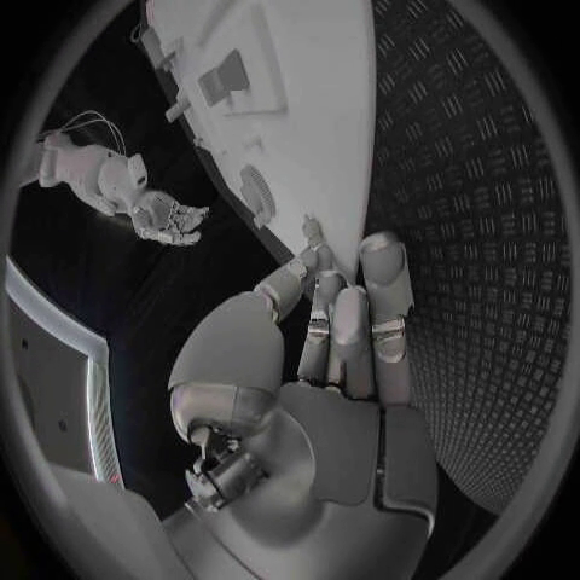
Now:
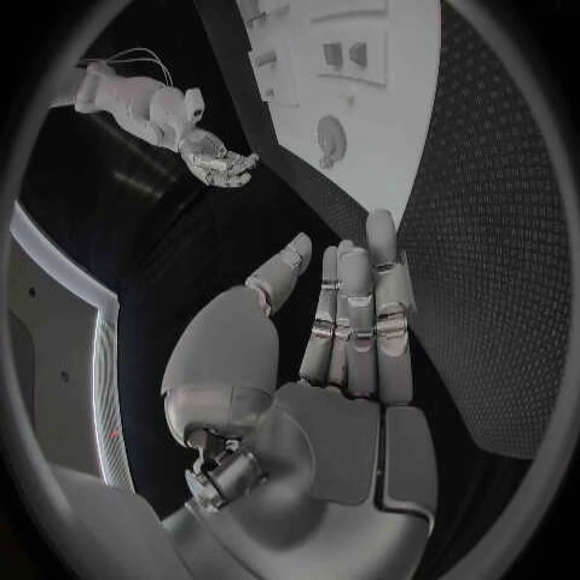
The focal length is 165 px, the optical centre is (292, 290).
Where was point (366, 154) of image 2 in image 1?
[294, 212]
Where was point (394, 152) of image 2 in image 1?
[323, 212]
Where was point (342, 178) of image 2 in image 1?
[283, 234]
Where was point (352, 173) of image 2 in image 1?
[289, 231]
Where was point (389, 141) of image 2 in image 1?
[314, 197]
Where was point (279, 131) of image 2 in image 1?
[226, 177]
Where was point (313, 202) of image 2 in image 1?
[271, 248]
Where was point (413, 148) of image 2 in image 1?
[347, 205]
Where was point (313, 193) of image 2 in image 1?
[269, 240]
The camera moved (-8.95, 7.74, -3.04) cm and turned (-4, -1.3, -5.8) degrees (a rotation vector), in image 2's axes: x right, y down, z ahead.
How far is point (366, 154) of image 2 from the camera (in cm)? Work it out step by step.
In image 1: (294, 212)
Lens distortion: too large to triangulate
Estimated depth ~ 18.3 cm
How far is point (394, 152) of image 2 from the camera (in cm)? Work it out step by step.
In image 1: (323, 212)
Lens distortion: too large to triangulate
Estimated depth ~ 14.6 cm
